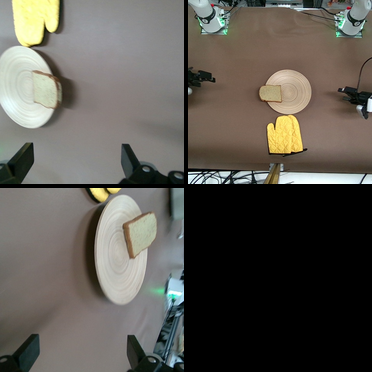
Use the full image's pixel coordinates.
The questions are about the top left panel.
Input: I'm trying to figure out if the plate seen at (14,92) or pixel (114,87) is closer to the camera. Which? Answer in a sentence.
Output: Looking at the plate seen at (14,92) and pixel (114,87), what sits nearer the lens is pixel (114,87).
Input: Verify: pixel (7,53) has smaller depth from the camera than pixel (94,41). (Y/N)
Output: N
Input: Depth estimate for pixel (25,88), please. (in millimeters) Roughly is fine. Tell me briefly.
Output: The range from the camera to pixel (25,88) is 554 millimetres.
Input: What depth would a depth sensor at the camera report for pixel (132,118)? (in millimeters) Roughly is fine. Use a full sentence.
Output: The distance from the camera to pixel (132,118) comes out to 427 millimetres.
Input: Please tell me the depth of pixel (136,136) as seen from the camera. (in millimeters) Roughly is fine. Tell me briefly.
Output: The camera is separated from pixel (136,136) by 433 millimetres.
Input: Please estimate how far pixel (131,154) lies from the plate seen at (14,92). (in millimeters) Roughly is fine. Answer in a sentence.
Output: distance from pixel (131,154) to the plate seen at (14,92) is roughly 564 millimetres
